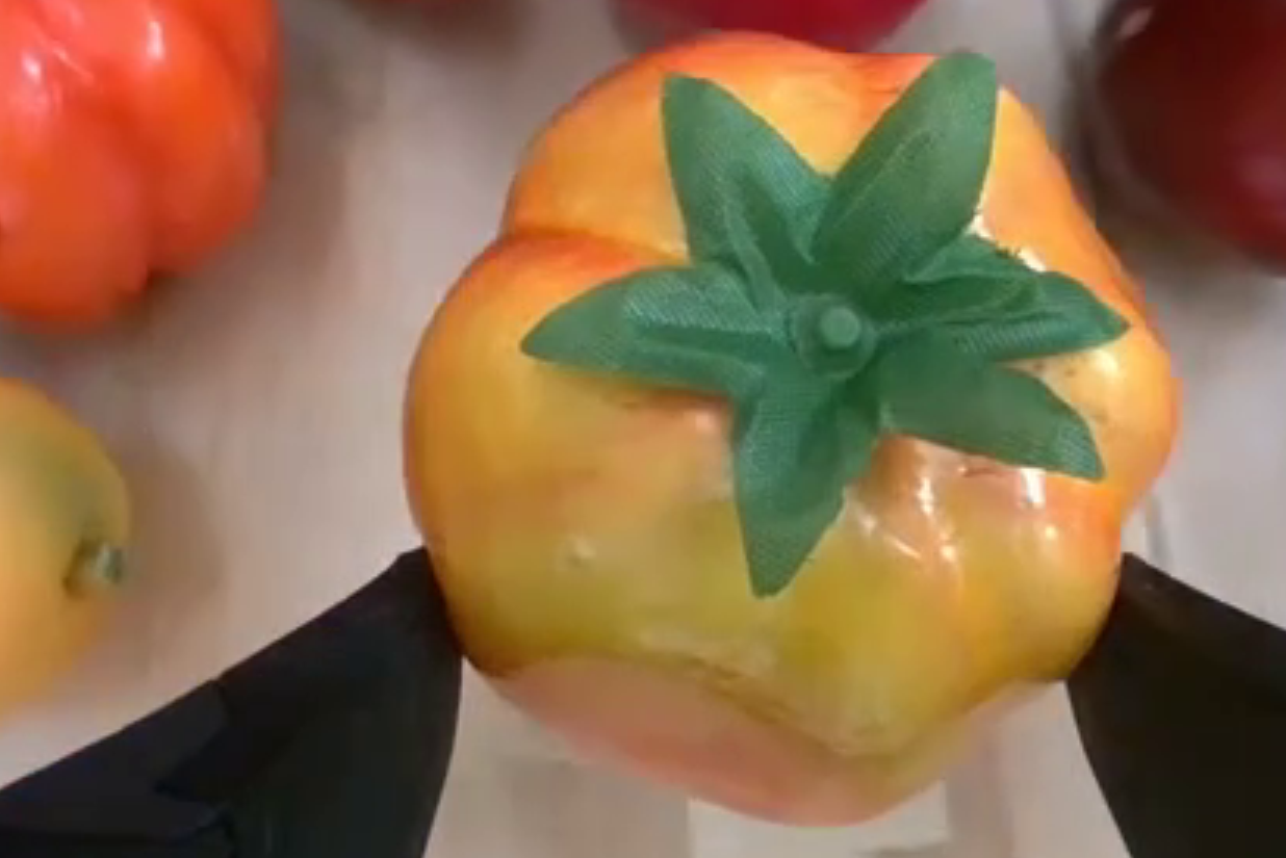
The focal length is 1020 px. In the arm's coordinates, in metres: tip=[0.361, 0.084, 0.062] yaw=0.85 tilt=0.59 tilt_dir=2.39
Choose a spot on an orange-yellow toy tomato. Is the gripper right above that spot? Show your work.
Orange-yellow toy tomato: pixel (791, 407)
Where the gripper would land: (789, 605)
Gap right in the image: about -0.003 m
Gap up in the image: about 0.014 m
Image right, in the arm's axes = (cos(yaw), sin(yaw)) = (cos(0.85), sin(0.85)) = (0.660, 0.751)
Image up, in the arm's axes = (-sin(yaw), cos(yaw)) = (-0.751, 0.660)
Move = gap right * image right + gap up * image up = -0.003 * (0.660, 0.751) + 0.014 * (-0.751, 0.660) = (-0.012, 0.007) m
Target = tip + move = (0.361, 0.084) + (-0.012, 0.007) = (0.349, 0.091) m
Distance to move = sqrt((-0.012)^2 + 0.007^2) = 0.014 m
Lined up (within 0.02 m)? 0.014 < 0.02, so yes
